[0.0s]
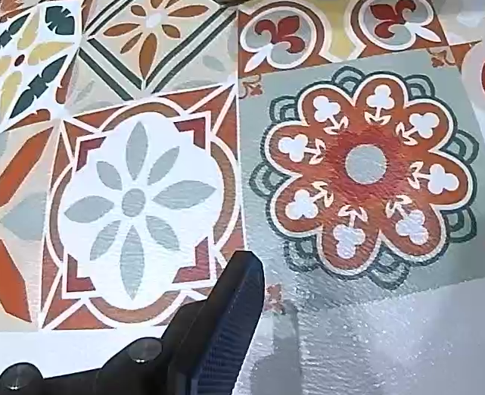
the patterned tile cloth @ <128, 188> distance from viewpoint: 184 millimeters
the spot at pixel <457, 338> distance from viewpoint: 129 millimeters
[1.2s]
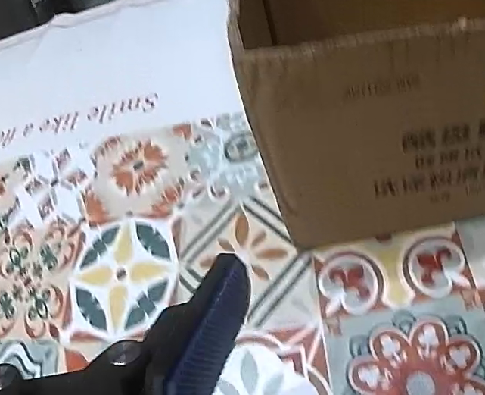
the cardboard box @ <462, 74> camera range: 170 millimeters
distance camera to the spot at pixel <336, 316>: 257 millimeters
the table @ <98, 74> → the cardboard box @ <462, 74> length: 418 millimeters
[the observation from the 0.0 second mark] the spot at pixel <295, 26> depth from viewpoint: 197 millimeters
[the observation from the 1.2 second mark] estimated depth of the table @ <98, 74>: 492 millimeters
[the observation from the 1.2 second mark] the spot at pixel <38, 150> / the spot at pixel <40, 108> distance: 73 millimeters
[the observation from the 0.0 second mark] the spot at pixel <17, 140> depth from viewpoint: 214 millimeters
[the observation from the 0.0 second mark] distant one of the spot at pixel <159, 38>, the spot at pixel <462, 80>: the spot at pixel <159, 38>
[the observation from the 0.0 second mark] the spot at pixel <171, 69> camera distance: 204 millimeters
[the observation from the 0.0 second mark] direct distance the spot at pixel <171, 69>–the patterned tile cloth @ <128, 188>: 58 millimeters
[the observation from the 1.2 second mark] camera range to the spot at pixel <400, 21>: 303 millimeters
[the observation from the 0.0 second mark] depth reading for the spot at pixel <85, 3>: 248 millimeters
